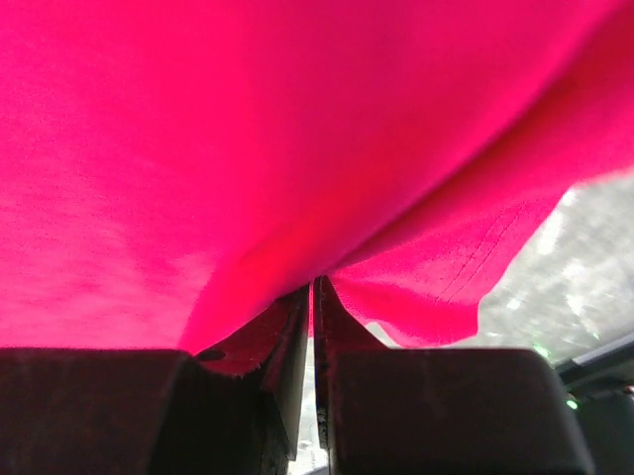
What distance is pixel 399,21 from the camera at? 3.3 in
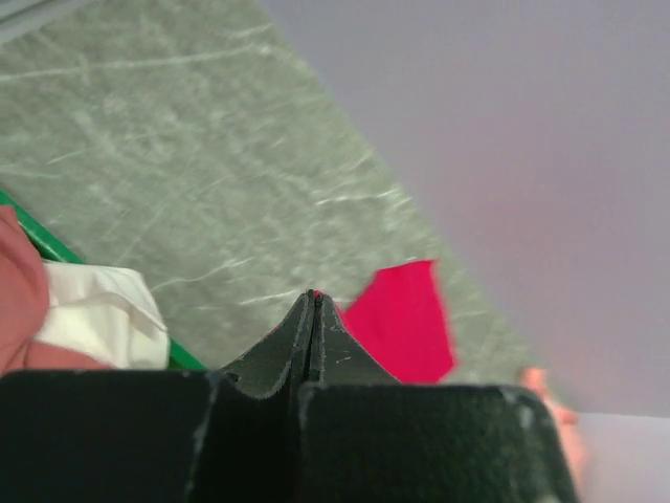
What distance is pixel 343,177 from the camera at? 23.3 in
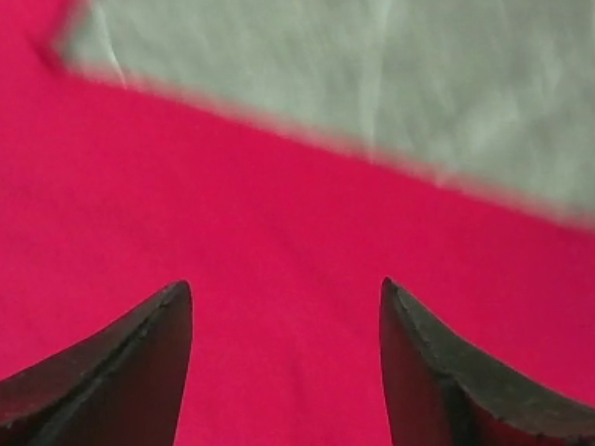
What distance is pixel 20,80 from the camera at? 16.3 in
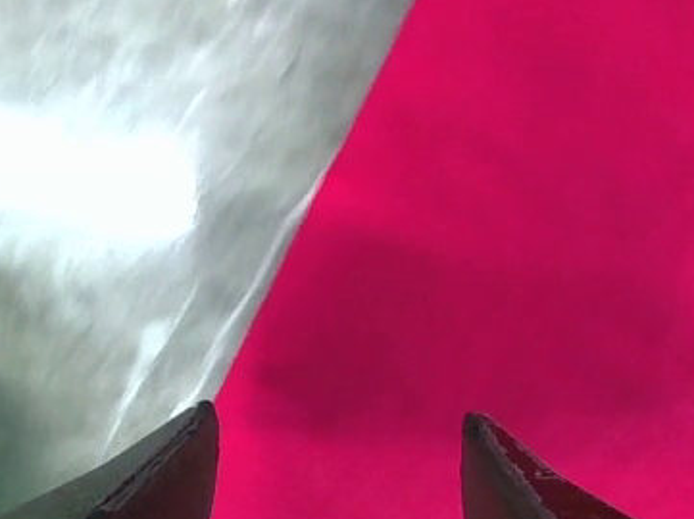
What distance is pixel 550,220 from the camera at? 6.2 in
